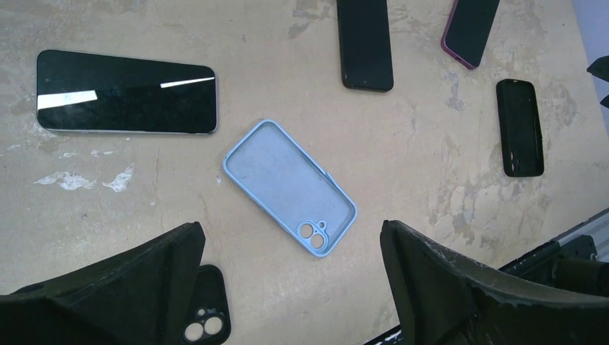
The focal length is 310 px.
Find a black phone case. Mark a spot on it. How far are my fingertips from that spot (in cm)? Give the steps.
Where the fingertips would meet: pixel (292, 227), depth ≈ 14.8 cm
Black phone case: pixel (516, 100), depth ≈ 47.7 cm
Forward = object depth - fingertip depth = 47.7 - 14.8 = 32.9 cm
Right of the fingertips ≈ 33.2 cm
Down from the fingertips ≈ -14.2 cm
Straight-line distance = sqrt(forward^2 + right^2 + down^2) = sqrt(32.9^2 + 33.2^2 + (-14.2)^2) = 48.8 cm
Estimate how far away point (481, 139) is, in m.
0.45
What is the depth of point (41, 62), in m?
0.26
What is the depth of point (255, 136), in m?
0.32
